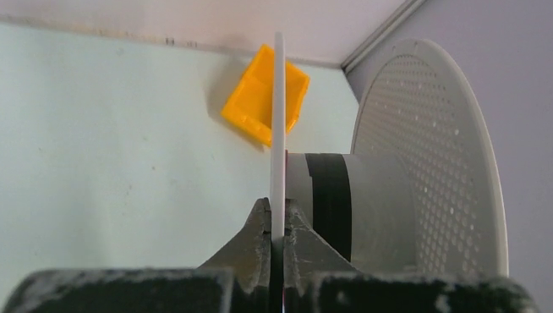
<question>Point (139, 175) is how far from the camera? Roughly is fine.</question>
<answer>21 inches</answer>
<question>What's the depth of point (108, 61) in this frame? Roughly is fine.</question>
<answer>24 inches</answer>
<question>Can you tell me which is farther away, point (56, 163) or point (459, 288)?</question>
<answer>Point (56, 163)</answer>
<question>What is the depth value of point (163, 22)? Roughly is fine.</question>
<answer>26 inches</answer>
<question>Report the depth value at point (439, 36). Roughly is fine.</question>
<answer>33 inches</answer>
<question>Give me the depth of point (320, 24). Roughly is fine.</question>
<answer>33 inches</answer>
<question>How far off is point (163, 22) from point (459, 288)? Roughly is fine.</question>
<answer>28 inches</answer>
